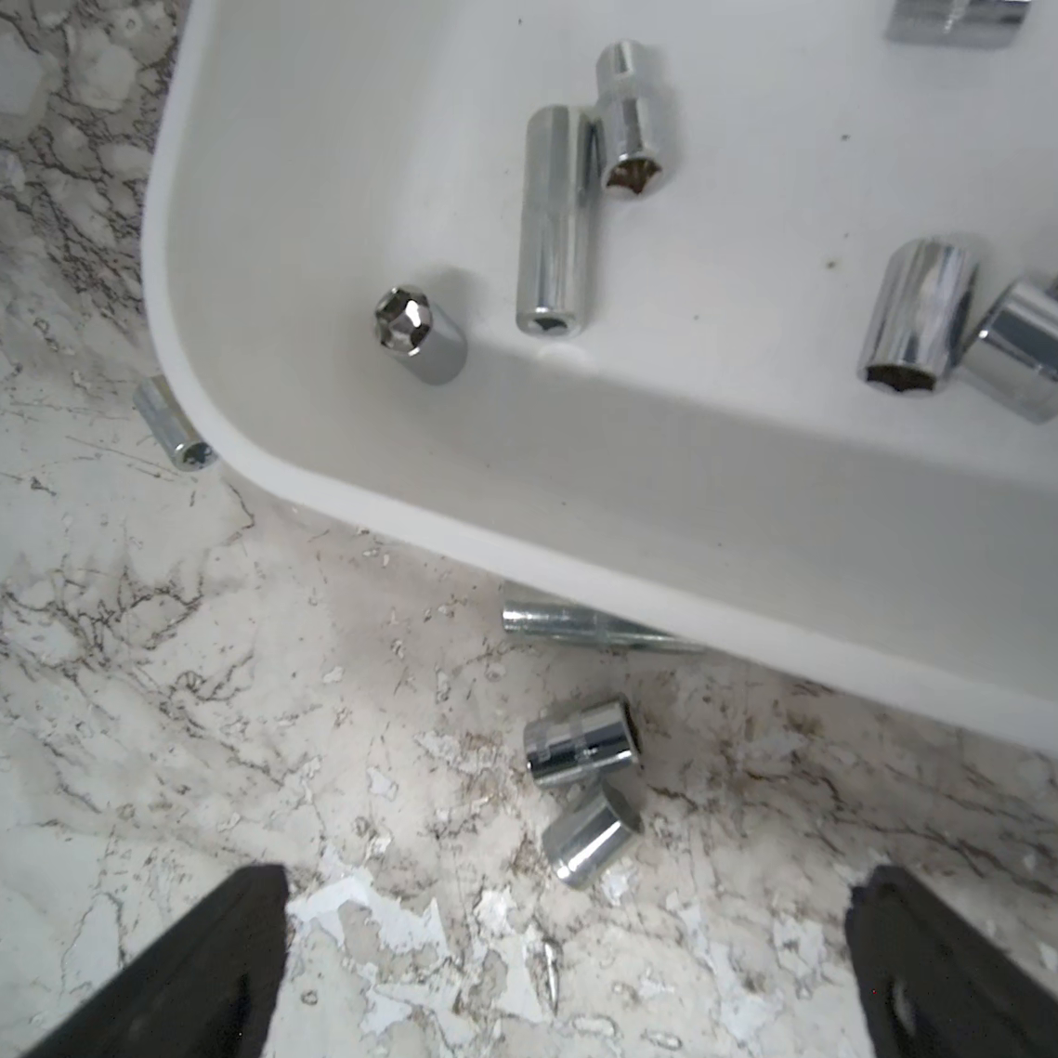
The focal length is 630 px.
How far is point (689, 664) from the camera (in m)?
0.150
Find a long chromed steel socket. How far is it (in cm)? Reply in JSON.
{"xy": [929, 280], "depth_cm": 13.1}
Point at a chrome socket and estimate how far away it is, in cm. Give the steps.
Pixel: (421, 338)
Edges: (397, 360), (442, 311)
Apparent size = sqrt((442 - 397)**2 + (360 - 311)**2) = 67 px
Physical size ~ 1.6 cm
Distance from the camera = focal length * physical size / apparent size = 630 * 1.6 / 67 = 15.0 cm
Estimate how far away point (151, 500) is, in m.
0.191
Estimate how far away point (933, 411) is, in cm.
13.8
